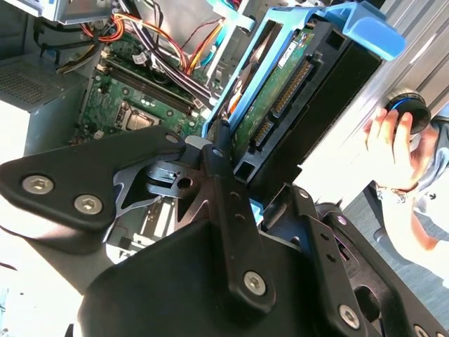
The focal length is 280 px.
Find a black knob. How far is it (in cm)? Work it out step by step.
Position in the image: (411, 111)
Edges: (397, 96), (427, 125)
Size in pixels = sqrt((427 - 397)**2 + (125 - 96)**2) = 42 px
True size ~ 6.1 cm
Depth = focal length * true size / size in pixels = 280 * 6.1 / 42 = 40.7 cm
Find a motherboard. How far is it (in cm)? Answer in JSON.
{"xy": [132, 99], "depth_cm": 43.3}
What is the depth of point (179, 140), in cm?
11.7
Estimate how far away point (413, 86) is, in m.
0.43
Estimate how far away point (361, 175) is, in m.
0.52
